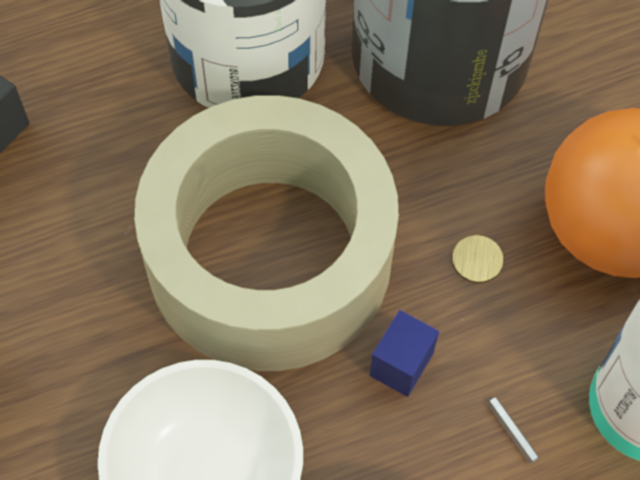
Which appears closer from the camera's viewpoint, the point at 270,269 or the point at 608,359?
the point at 608,359

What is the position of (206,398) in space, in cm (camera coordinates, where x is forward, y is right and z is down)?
(52.2, -4.7, 6.6)

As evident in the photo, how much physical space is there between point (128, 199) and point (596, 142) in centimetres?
21.2

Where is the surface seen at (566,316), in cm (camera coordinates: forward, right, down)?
(55.1, 10.9, 3.4)

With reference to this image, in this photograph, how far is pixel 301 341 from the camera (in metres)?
0.513

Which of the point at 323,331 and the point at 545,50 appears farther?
the point at 545,50

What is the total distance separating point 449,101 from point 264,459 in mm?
182

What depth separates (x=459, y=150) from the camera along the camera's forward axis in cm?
58.8

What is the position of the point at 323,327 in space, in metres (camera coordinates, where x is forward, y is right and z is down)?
(0.508, 0.001, 0.036)

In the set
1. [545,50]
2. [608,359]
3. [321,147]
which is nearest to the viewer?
[608,359]

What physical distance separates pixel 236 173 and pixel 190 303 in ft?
0.284

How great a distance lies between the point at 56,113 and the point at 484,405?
0.244 metres

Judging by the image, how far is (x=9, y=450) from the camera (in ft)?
1.713

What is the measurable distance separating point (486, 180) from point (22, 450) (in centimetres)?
24.0

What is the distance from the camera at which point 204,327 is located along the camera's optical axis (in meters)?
0.510

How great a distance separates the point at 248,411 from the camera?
0.519 m

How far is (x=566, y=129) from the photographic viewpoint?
59.4cm

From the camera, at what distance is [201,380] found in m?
0.516

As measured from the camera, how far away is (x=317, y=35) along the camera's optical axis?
1.861 ft

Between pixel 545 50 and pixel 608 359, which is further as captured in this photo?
pixel 545 50

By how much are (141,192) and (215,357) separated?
0.078 m

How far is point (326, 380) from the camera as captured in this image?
1.762 feet

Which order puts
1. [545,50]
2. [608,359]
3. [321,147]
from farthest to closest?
1. [545,50]
2. [321,147]
3. [608,359]
